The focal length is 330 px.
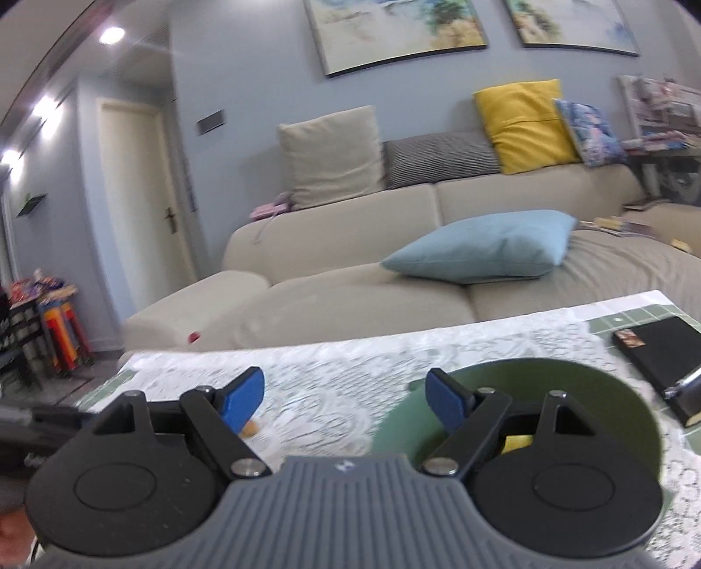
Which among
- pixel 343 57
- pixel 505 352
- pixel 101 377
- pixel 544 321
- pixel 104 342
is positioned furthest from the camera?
pixel 104 342

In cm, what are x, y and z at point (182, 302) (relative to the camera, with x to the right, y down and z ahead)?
(-55.4, 2.4, 101.8)

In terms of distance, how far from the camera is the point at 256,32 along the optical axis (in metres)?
1.298

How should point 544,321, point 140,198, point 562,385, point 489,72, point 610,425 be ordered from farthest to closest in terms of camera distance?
point 140,198 → point 489,72 → point 544,321 → point 562,385 → point 610,425

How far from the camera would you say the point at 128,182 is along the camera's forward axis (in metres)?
2.231

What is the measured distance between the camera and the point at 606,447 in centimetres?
5.1

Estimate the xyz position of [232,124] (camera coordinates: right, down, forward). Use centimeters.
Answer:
(-59.7, -89.4, 148.5)

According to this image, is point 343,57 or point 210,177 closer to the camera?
point 343,57

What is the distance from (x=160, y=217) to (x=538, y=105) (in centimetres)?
299.1

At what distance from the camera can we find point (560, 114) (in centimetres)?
101.4

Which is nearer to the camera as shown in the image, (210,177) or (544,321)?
(544,321)

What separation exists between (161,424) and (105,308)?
268.0 centimetres

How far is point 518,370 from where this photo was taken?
24.3cm

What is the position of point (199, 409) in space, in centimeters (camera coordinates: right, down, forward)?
(-4.1, 3.2, 8.1)

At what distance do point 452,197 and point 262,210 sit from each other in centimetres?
86.2

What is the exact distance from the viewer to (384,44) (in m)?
1.185

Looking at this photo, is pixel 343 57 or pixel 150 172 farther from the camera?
pixel 150 172

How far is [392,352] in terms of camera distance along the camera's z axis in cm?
50.0

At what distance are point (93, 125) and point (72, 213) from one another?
2.398 feet

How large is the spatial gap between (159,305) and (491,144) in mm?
1419

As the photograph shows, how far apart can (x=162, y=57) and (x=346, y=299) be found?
2915 millimetres

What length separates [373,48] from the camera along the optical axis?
1201 mm

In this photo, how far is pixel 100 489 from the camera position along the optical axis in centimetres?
3.9
